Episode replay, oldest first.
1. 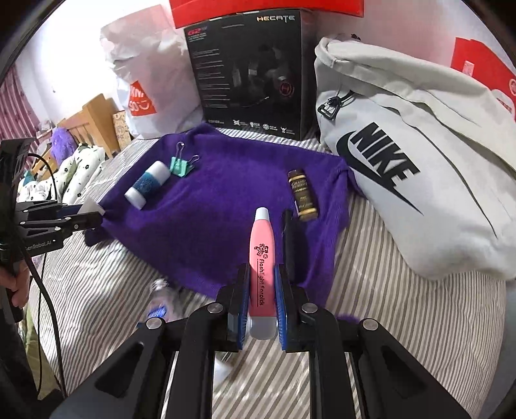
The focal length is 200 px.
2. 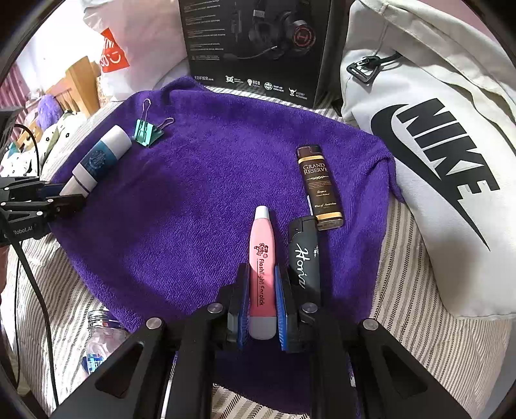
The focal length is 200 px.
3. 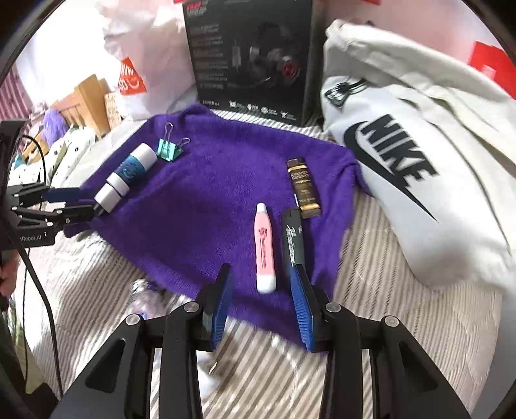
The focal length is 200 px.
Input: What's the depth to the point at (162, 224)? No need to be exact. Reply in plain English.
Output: 20 cm or so.
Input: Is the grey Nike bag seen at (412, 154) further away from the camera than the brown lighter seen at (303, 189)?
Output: No
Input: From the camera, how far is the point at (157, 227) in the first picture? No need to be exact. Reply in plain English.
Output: Roughly 24 cm.
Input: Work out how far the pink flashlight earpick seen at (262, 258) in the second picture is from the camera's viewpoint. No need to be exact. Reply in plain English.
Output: 12 cm from the camera.
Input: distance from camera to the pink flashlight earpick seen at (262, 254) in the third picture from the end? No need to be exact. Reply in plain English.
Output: 12 cm or so.
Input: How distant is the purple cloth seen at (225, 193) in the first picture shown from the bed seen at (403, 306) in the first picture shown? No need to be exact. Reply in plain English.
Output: Just about 26 cm.
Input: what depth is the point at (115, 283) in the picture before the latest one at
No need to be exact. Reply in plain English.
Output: 12 cm or so.
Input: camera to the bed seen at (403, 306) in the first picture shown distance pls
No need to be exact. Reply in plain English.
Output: It's roughly 16 cm from the lens.
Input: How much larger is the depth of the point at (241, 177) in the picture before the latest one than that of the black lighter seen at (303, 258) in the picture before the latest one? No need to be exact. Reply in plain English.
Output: Something like 5 cm.
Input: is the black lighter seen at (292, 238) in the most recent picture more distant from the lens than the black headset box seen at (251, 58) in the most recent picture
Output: No
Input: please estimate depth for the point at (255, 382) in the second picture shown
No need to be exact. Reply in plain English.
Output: That's 9 cm.
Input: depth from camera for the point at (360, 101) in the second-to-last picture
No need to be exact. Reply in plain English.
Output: 16 cm from the camera.
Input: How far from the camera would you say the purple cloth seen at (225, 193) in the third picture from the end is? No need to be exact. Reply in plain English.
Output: Roughly 27 cm.
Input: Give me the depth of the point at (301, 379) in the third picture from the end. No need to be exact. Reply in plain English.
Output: Roughly 14 cm from the viewpoint.
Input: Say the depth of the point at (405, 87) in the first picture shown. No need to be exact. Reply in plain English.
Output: Estimated at 14 cm.
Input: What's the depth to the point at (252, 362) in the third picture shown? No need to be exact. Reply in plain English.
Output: Around 14 cm.
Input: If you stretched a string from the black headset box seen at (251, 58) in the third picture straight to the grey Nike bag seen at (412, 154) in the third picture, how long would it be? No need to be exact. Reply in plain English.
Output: 25 cm
